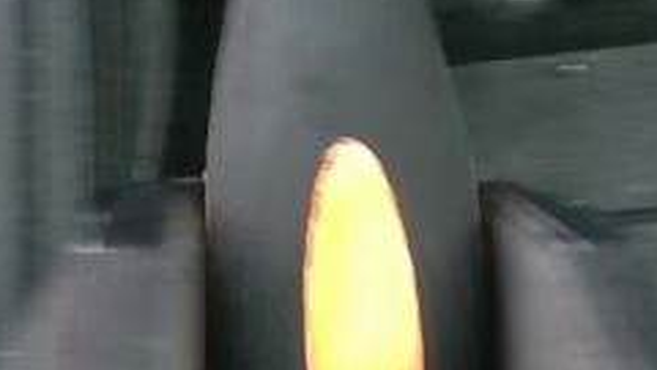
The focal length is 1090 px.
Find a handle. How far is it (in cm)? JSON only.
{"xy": [359, 324], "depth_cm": 7.5}
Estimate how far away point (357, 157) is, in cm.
7.8
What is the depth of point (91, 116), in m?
0.10
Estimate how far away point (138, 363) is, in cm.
6.6
